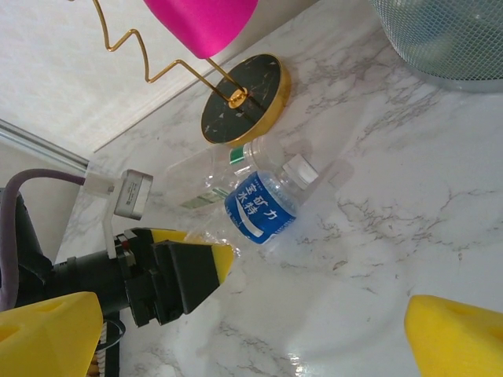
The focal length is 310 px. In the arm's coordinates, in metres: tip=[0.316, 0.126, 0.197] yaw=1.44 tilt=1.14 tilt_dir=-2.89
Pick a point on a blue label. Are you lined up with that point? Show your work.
Blue label: pixel (252, 208)
Spot straight below the gripper: (419, 355)
Error right in the picture ≈ -0.098 m
Error up in the picture ≈ 0.122 m
Picture right, in the arm's axes = (cos(yaw), sin(yaw)) = (cos(1.44), sin(1.44)) = (0.130, 0.991)
Picture up, in the arm's axes = (-sin(yaw), cos(yaw)) = (-0.991, 0.130)
Move = error right × picture right + error up × picture up = -0.098 × (0.130, 0.991) + 0.122 × (-0.991, 0.130) = (-0.134, -0.081) m
New position = tip + move = (0.316, 0.126) + (-0.134, -0.081) = (0.182, 0.045) m
Length of the move = √((-0.134)² + (-0.081)²) = 0.157 m
Lined up (within 0.02 m)? 0.157 ≥ 0.02, so no
